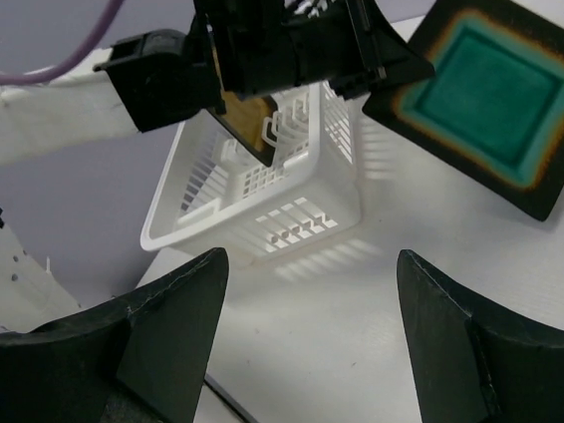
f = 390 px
Is the teal plate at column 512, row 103 sitting left or right of the fingertips? Answer in a sentence.
=> Measured against the claw, the teal plate lies right.
Along the line the hand is pointing, how far ahead of the fingertips does the teal plate lie? Answer in a sentence.
=> The forward distance from the fingertips along the tool axis to the teal plate is 26.1 cm.
